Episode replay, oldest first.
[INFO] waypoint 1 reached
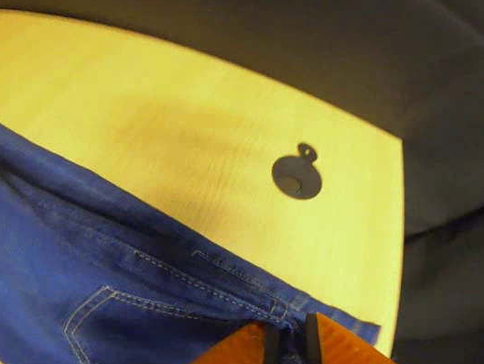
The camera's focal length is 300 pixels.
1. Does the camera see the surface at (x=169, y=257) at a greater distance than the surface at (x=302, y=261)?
no
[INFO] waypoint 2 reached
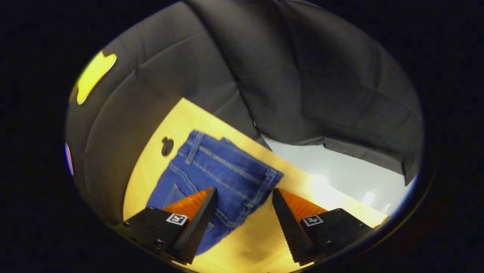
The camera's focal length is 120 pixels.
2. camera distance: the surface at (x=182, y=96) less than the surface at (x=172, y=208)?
no
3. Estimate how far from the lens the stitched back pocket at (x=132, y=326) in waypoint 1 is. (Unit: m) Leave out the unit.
0.128
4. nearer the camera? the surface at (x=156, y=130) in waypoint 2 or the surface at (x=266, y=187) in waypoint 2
surface at (x=266, y=187) in waypoint 2
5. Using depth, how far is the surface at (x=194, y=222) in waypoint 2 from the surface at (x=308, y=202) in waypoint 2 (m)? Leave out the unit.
0.101
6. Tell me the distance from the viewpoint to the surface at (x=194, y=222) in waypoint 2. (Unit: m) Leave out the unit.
0.060
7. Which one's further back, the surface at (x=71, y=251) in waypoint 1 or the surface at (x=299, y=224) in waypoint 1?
surface at (x=299, y=224) in waypoint 1
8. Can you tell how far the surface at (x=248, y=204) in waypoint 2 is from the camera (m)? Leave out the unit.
0.133
